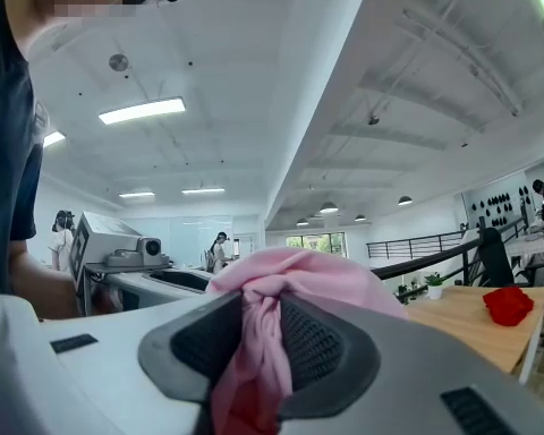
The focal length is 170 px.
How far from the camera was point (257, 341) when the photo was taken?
0.357 feet

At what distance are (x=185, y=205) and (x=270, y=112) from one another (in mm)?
4119

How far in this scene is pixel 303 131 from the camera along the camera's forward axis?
4.661ft

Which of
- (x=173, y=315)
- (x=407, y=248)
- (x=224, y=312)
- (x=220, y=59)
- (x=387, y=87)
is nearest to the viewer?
(x=173, y=315)

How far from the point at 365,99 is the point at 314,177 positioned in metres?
2.97

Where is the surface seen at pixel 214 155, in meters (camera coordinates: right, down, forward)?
(-1.558, -1.686, 4.375)

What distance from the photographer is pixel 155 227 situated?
16.665 feet

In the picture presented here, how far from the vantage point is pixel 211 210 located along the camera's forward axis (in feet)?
18.06

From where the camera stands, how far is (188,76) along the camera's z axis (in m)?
1.98

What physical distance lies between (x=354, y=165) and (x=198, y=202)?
5.12m

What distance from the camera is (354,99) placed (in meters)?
2.55

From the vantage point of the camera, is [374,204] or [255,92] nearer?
[255,92]

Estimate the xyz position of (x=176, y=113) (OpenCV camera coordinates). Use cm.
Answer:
(-184.8, -200.9, 273.2)

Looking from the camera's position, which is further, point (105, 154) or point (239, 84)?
point (105, 154)

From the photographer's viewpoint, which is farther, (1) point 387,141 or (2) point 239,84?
(1) point 387,141

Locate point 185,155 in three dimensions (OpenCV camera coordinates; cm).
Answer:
(-234.7, -166.9, 417.5)

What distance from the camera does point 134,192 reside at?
16.081 feet

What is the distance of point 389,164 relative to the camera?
4967mm

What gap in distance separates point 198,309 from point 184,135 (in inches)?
168.90

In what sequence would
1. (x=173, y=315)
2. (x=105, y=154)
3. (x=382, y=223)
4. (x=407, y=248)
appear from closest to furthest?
(x=173, y=315)
(x=105, y=154)
(x=407, y=248)
(x=382, y=223)

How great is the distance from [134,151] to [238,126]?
9.704ft

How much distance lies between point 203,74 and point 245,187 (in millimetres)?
4028

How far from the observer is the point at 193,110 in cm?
270.4
